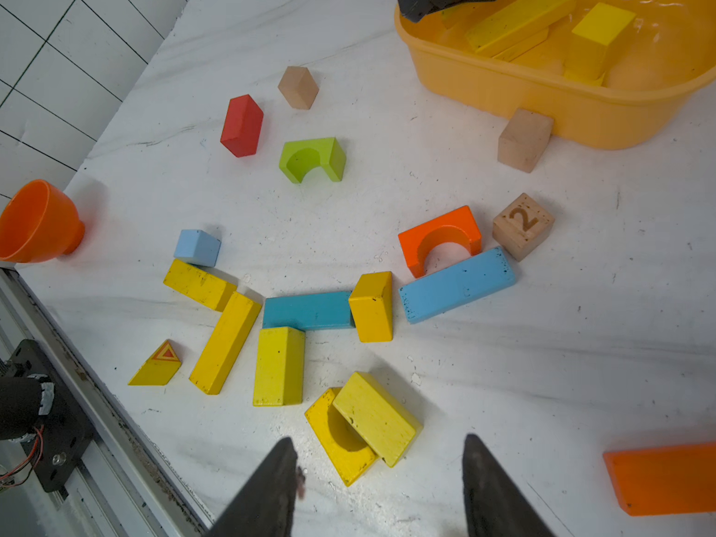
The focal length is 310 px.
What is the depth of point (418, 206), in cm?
29.1
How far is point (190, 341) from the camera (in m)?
0.331
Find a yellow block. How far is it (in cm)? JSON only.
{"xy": [375, 413], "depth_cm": 22.1}
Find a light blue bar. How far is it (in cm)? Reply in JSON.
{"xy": [483, 274], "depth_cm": 24.0}
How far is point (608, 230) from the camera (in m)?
0.234
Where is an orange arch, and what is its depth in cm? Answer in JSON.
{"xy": [452, 228], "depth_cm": 24.4}
